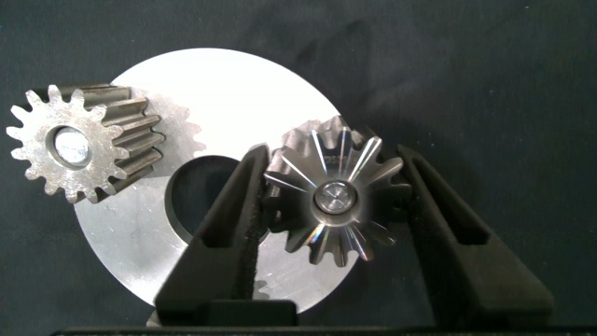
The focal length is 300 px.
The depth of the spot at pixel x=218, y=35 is twelve centimetres.
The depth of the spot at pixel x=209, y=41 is twelve centimetres.
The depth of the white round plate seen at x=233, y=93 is twelve centimetres.
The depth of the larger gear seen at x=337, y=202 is ten centimetres.
